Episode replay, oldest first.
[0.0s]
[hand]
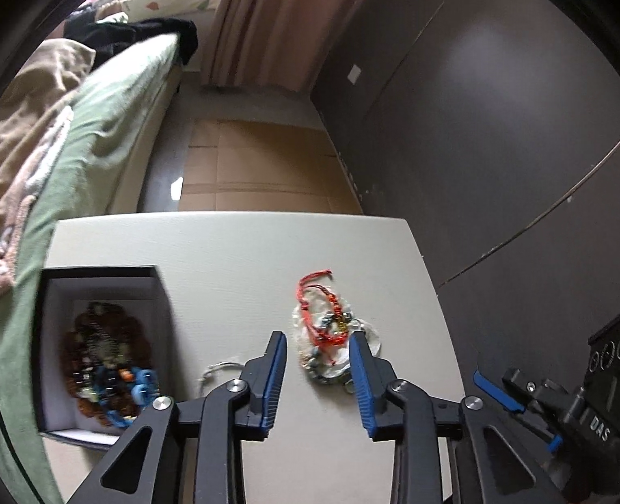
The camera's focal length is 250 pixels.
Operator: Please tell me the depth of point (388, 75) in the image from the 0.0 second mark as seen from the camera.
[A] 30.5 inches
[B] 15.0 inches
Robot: A
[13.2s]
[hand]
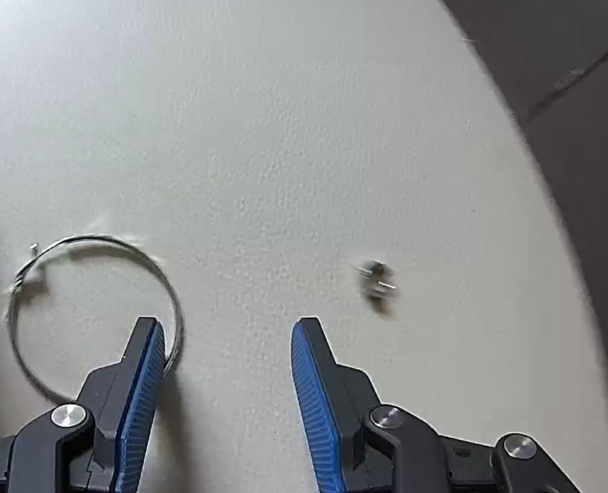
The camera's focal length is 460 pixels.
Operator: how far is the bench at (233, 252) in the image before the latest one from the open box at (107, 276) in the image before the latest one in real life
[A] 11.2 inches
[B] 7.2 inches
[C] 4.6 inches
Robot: C
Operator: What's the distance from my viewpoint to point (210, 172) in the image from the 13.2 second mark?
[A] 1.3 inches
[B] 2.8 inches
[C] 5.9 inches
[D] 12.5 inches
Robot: C
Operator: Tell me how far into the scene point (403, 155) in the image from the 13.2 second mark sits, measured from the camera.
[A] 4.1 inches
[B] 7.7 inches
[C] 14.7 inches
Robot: B
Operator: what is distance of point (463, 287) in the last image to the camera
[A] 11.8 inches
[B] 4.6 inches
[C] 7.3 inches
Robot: C
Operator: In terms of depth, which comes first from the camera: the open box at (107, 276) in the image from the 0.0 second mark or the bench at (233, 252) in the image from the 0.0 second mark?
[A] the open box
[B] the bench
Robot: A
